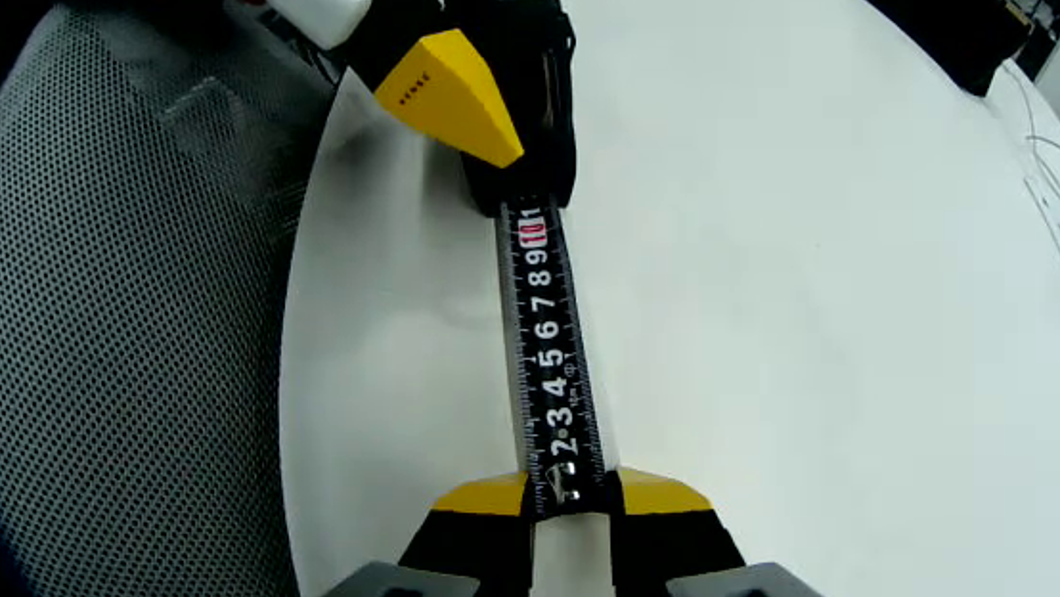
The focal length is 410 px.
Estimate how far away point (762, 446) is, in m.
0.12
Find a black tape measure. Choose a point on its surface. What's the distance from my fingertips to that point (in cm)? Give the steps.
Where the fingertips would meet: at (572, 469), depth ≈ 12.5 cm
Black tape measure: at (559, 439), depth ≈ 12.0 cm
Ahead = object depth - fingertip depth = 12.0 - 12.5 = -0.5 cm
Right of the fingertips ≈ -0.4 cm
Down from the fingertips ≈ -1.4 cm
Straight-line distance = √(ahead² + right² + down²) = √((-0.5)² + (-0.4)² + (-1.4)²) = 1.5 cm
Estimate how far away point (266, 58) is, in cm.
17.8
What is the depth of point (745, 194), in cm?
17.0
